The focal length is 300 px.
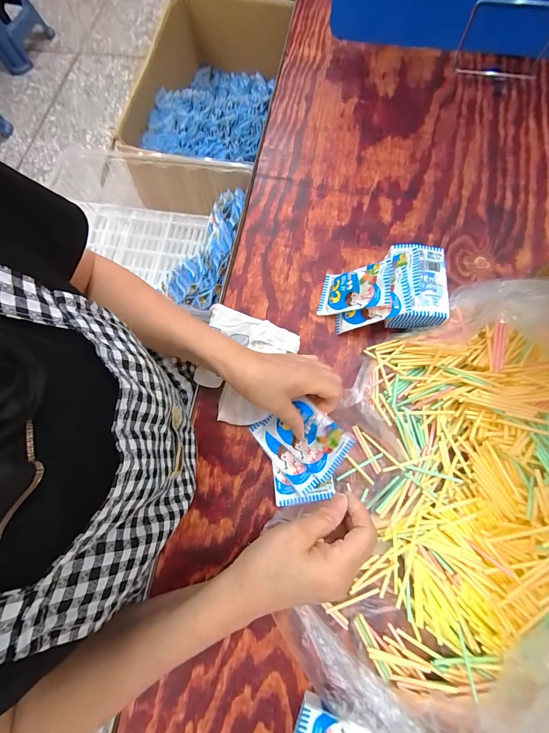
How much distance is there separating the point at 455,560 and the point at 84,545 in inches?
13.41

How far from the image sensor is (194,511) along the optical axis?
36.7cm

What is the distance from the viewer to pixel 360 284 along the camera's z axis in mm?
383

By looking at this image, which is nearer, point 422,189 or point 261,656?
point 261,656

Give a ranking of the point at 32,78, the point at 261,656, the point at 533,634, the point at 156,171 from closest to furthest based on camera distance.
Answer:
the point at 533,634
the point at 261,656
the point at 156,171
the point at 32,78

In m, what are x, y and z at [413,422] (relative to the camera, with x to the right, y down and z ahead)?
(0.174, 0.069, 0.368)

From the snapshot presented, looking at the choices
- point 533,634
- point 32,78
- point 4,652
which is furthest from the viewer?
point 32,78

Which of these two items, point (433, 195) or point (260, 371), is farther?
point (433, 195)

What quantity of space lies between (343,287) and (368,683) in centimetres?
42.4

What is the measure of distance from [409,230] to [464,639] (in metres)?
0.509

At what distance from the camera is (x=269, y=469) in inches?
14.61

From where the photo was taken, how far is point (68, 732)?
0.785ft

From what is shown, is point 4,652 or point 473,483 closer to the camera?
point 4,652

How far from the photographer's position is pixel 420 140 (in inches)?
19.47

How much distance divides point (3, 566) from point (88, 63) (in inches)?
88.63

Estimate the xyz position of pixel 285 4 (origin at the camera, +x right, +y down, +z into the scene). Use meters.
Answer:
(0.029, -0.912, 0.742)

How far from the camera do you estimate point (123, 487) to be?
189 millimetres

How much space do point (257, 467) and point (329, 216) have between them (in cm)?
38.7

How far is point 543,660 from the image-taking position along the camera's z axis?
0.256 metres

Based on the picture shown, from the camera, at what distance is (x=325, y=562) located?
23.1 cm

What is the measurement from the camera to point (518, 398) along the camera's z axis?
312mm

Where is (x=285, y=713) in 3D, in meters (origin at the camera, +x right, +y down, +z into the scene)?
(0.013, 0.346, 0.307)

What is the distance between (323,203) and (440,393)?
341 millimetres
